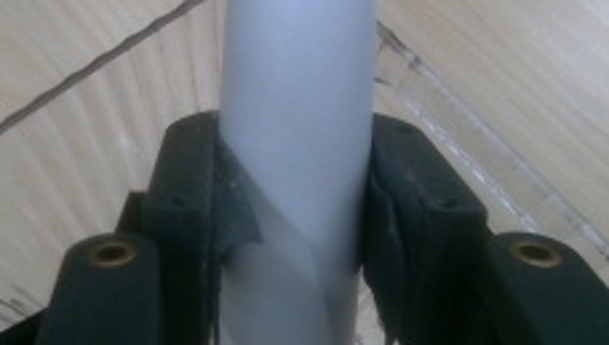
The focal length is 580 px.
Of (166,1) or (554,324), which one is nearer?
(554,324)

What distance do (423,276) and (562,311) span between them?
0.056 ft

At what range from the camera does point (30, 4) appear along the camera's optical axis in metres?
0.231

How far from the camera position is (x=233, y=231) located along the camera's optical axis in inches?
3.41

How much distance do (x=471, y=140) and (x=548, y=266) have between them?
165 millimetres

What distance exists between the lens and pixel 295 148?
0.277 feet

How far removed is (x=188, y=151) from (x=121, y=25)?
0.168 metres

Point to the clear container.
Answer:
(1, 151)

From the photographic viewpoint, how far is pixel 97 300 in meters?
0.060

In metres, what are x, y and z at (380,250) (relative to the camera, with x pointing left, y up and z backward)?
(-0.011, -0.011, -0.087)

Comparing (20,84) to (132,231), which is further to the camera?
(20,84)

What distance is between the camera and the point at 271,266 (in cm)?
9.0

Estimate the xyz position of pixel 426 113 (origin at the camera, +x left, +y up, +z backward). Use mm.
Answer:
(-47, 23, -234)

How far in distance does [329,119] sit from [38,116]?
0.538 ft

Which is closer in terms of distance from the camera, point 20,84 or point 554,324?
point 554,324

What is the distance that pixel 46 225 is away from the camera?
195 mm

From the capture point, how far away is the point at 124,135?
212 millimetres

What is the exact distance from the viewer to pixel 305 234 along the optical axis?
0.290 feet
